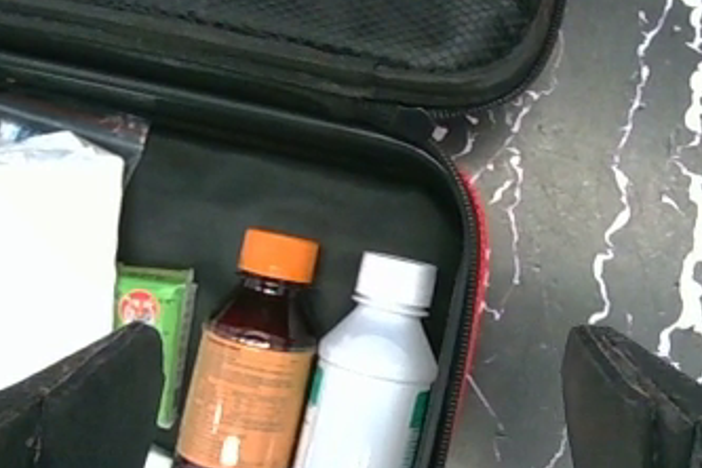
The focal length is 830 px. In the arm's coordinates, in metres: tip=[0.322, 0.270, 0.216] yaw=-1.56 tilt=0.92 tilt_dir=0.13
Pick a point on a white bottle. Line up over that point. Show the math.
White bottle: pixel (378, 365)
Going straight down, the gripper lands at: (434, 303)
Error right in the image: about -0.019 m
Error up in the image: about -0.022 m
Image right, in the arm's axes = (cos(yaw), sin(yaw)) = (cos(-1.56), sin(-1.56)) = (0.011, -1.000)
Image up, in the arm's axes = (-sin(yaw), cos(yaw)) = (1.000, 0.011)
Move = error right * image right + error up * image up = -0.019 * (0.011, -1.000) + (-0.022) * (1.000, 0.011) = (-0.022, 0.019) m
Target = tip + move = (0.322, 0.270) + (-0.022, 0.019) = (0.300, 0.289) m
Distance to move = sqrt((-0.022)^2 + 0.019^2) = 0.029 m
Lined up before moving (within 0.02 m)? 0.029 >= 0.02, so no
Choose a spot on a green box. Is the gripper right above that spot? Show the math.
Green box: pixel (148, 296)
Going straight down, the gripper lands at: (434, 303)
Error right in the image: about -0.113 m
Error up in the image: about 0.002 m
Image right, in the arm's axes = (cos(yaw), sin(yaw)) = (cos(-1.56), sin(-1.56)) = (0.011, -1.000)
Image up, in the arm's axes = (-sin(yaw), cos(yaw)) = (1.000, 0.011)
Move = error right * image right + error up * image up = -0.113 * (0.011, -1.000) + 0.002 * (1.000, 0.011) = (0.001, 0.113) m
Target = tip + move = (0.322, 0.270) + (0.001, 0.113) = (0.323, 0.383) m
Distance to move = sqrt(0.001^2 + 0.113^2) = 0.113 m
Lined up (within 0.02 m)? 0.113 >= 0.02, so no
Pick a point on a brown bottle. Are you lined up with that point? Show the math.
Brown bottle: pixel (258, 348)
Going straight down, the gripper lands at: (434, 303)
Error right in the image: about -0.063 m
Error up in the image: about -0.016 m
Image right, in the arm's axes = (cos(yaw), sin(yaw)) = (cos(-1.56), sin(-1.56)) = (0.011, -1.000)
Image up, in the arm's axes = (-sin(yaw), cos(yaw)) = (1.000, 0.011)
Move = error right * image right + error up * image up = -0.063 * (0.011, -1.000) + (-0.016) * (1.000, 0.011) = (-0.017, 0.063) m
Target = tip + move = (0.322, 0.270) + (-0.017, 0.063) = (0.305, 0.333) m
Distance to move = sqrt((-0.017)^2 + 0.063^2) = 0.065 m
Lined up (within 0.02 m)? 0.065 >= 0.02, so no
